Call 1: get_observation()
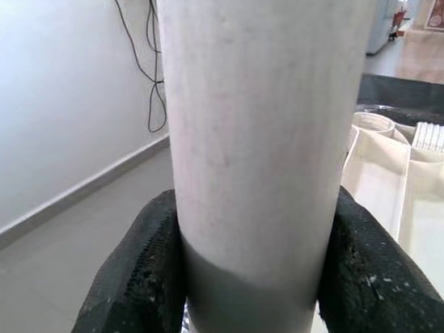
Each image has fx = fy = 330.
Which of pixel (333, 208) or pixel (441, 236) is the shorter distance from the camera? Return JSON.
{"answer": "pixel (333, 208)"}

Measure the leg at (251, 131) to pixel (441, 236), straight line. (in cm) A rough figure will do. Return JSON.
{"answer_cm": 25}

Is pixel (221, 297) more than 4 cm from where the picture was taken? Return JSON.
{"answer": true}

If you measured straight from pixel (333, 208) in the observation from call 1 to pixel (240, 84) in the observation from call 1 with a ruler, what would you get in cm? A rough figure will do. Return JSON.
{"answer_cm": 3}

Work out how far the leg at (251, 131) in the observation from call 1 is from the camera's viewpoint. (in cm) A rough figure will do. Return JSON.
{"answer_cm": 5}

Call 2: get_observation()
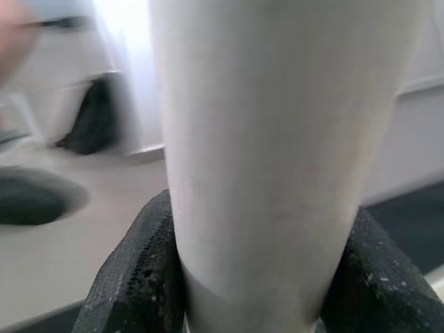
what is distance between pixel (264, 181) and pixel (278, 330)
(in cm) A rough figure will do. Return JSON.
{"answer_cm": 4}

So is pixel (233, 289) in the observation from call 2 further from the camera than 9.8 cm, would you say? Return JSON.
{"answer": false}

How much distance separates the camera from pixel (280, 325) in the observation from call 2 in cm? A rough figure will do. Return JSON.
{"answer_cm": 7}

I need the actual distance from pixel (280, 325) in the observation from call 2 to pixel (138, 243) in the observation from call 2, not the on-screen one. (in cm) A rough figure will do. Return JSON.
{"answer_cm": 3}

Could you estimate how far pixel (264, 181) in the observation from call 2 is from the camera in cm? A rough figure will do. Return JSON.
{"answer_cm": 5}

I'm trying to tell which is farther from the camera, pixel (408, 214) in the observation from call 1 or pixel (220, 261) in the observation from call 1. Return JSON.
{"answer": "pixel (408, 214) in the observation from call 1"}

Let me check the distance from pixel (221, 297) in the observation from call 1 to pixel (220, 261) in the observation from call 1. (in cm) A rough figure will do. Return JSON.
{"answer_cm": 1}

